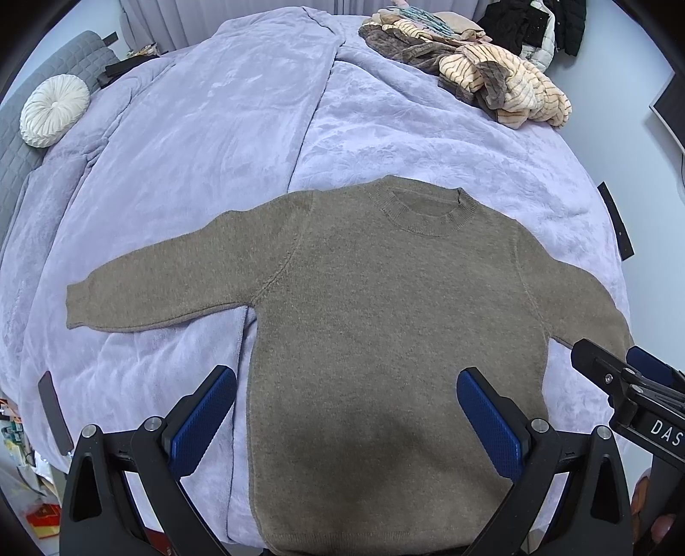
The camera sees the spot at [285, 513] at a depth of 8.9 inches.
From the spot at [529, 357] to the spot at [306, 304] it is 12.4 inches.
How much farther the spot at [161, 209] is than the spot at [421, 382] from the camera: 2.3 inches.
